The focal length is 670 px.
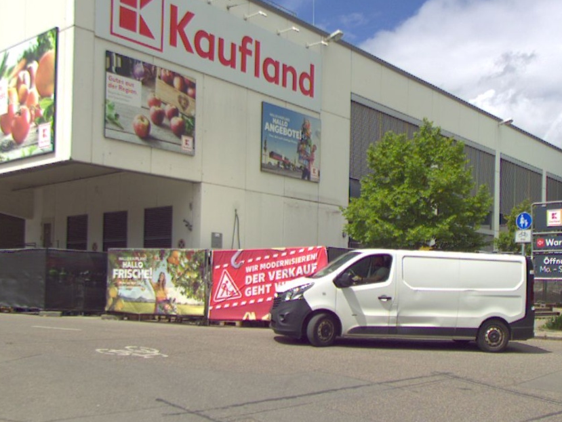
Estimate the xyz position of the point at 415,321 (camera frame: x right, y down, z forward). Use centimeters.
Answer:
(264, 207, 1301)

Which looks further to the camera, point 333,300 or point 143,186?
point 143,186

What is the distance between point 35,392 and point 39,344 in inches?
151

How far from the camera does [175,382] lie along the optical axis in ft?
26.8

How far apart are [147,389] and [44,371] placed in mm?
1646

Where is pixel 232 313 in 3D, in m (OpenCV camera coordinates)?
(-1.28, 2.59, 17.65)

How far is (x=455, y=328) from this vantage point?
513 inches

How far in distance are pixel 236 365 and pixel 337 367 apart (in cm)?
152

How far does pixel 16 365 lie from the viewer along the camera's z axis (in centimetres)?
891

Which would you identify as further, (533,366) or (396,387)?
(533,366)

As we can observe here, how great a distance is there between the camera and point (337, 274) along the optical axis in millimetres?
12887

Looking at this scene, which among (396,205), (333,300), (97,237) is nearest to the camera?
(333,300)

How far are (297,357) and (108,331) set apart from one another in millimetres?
4970

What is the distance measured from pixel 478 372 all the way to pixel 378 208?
46.8 ft

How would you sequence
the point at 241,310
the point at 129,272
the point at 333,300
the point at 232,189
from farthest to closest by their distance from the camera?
the point at 232,189
the point at 129,272
the point at 241,310
the point at 333,300

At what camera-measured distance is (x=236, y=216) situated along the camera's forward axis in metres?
24.5

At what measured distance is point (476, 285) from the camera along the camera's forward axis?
13.2 metres

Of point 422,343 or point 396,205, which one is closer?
point 422,343

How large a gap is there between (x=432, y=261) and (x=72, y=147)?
37.6ft

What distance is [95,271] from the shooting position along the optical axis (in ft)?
68.9

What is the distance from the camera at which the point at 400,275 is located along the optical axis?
1298 cm

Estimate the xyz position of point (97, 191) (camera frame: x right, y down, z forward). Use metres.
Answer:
(-7.38, -0.73, 27.53)

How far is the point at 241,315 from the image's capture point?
17523 mm
